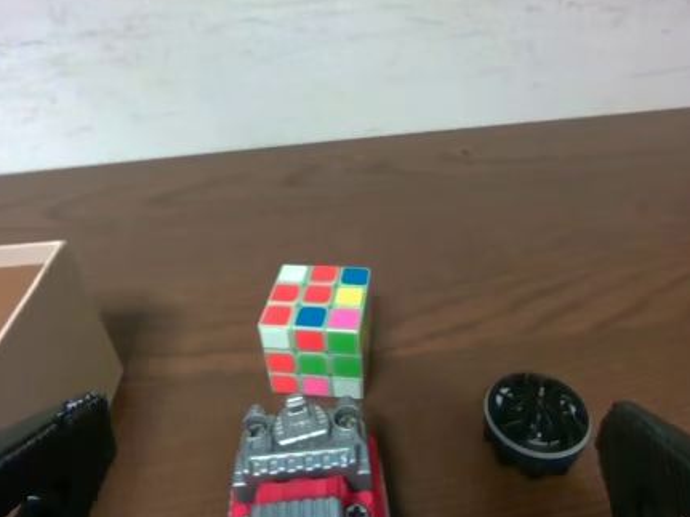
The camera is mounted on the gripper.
Less than 90 cm between the lens and point (92, 90)? Write 1 for yes and 0 for no.
Answer: 1
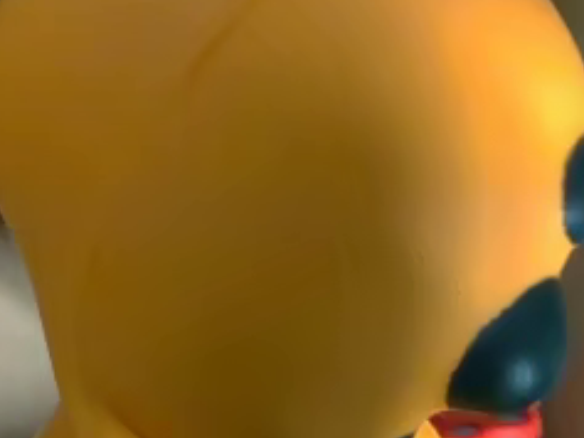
Less than 20 cm between the lens and point (213, 291)? Write 1 for yes and 0 for no.
Answer: 1
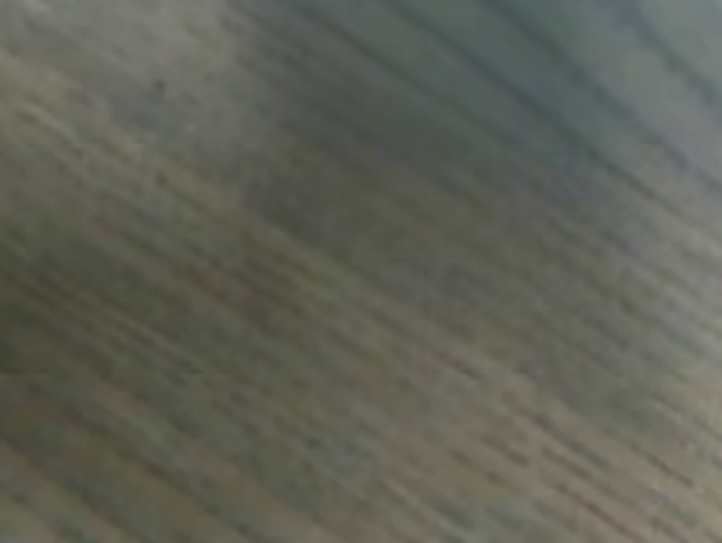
Less than 10 cm between the lens and point (332, 480)? Write 1 for yes and 0 for no.
Answer: 0
